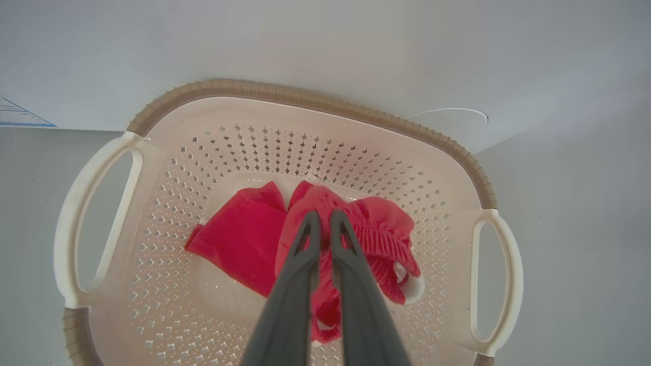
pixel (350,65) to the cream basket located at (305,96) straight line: 1.7 inches
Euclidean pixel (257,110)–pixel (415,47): 4.9 inches
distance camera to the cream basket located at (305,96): 7.6 inches
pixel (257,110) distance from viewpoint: 7.9 inches
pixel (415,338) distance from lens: 8.0 inches
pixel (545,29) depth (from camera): 5.3 inches
